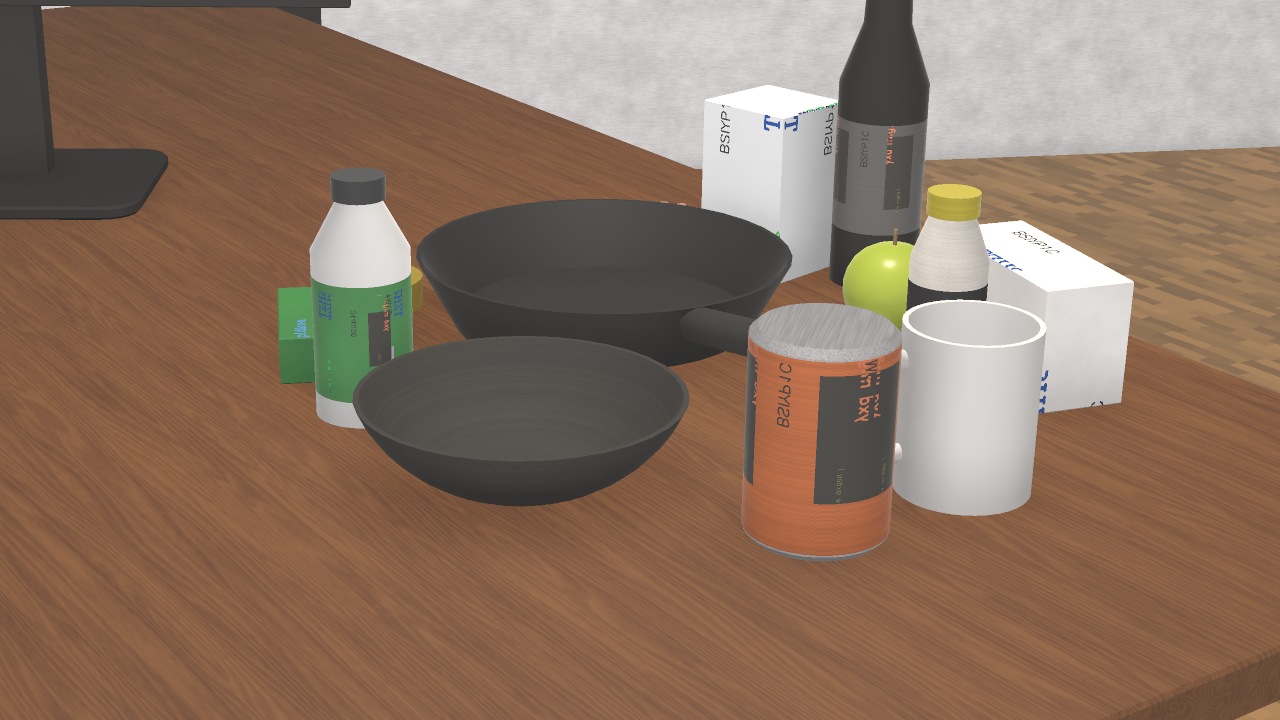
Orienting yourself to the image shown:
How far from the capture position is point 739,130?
1.356 meters

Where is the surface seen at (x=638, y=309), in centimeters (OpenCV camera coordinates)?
(-0.1, -3.3, 130.5)

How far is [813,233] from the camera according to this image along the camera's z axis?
1.383m

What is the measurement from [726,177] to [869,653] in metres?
0.547

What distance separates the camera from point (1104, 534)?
3.315 feet

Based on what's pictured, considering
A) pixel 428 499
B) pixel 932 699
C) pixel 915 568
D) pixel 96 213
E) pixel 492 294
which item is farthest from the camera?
pixel 96 213

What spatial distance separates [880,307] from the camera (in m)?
1.250

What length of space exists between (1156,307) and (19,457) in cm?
269.7

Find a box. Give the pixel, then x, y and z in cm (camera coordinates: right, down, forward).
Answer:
[774,167], at (9.0, -12.9, 134.2)

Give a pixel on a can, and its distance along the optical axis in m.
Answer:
(820, 430), 0.948 m

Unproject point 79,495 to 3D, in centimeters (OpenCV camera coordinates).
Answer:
(-28.8, 7.0, 103.3)

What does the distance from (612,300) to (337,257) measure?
274mm

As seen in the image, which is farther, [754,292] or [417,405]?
[754,292]

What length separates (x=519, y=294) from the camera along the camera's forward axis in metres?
1.329

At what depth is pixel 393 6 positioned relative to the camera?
4017 mm

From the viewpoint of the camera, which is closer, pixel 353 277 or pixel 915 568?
pixel 915 568

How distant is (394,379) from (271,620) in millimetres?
211

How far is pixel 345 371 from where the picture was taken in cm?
111.1

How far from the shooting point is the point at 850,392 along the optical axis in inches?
37.09
